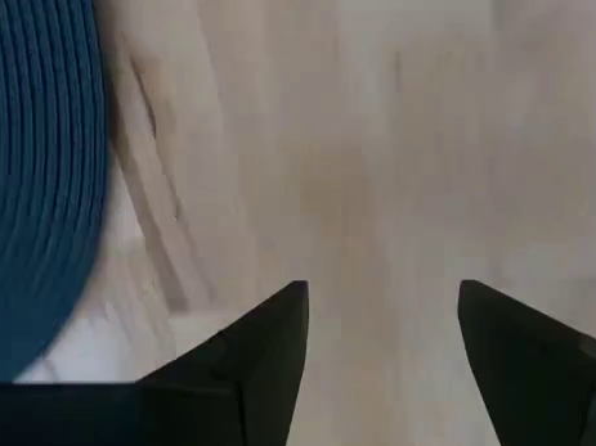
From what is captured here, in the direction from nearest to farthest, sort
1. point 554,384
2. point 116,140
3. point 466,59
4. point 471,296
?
point 554,384, point 471,296, point 466,59, point 116,140

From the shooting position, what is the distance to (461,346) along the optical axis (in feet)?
0.479

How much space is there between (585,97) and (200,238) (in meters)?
0.135

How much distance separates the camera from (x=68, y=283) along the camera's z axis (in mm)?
176

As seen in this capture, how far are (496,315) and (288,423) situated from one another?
0.048 meters

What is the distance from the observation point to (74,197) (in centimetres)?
16.5

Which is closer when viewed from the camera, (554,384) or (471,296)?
(554,384)

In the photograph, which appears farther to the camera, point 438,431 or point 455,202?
point 438,431

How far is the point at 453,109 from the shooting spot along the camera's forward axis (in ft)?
0.403

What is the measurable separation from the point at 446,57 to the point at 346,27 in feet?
0.102

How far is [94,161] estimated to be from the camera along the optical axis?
0.515 feet

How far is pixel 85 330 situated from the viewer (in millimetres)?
187

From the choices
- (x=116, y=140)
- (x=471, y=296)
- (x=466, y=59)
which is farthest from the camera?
(x=116, y=140)

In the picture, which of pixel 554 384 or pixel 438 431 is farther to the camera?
pixel 438 431

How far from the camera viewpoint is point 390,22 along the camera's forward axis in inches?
4.73

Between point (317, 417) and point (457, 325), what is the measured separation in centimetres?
7.1

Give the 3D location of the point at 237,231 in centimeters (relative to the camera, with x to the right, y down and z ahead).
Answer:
(-2.1, 0.3, 15.4)

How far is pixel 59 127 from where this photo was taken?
0.157m

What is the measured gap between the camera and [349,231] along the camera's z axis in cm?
14.4

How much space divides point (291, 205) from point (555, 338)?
0.095 metres

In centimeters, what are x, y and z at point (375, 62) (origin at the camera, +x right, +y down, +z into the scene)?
(2.4, -4.9, 12.5)

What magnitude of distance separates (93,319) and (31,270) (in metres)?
0.030

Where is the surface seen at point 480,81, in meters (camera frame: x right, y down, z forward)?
(0.055, -0.042, 0.119)
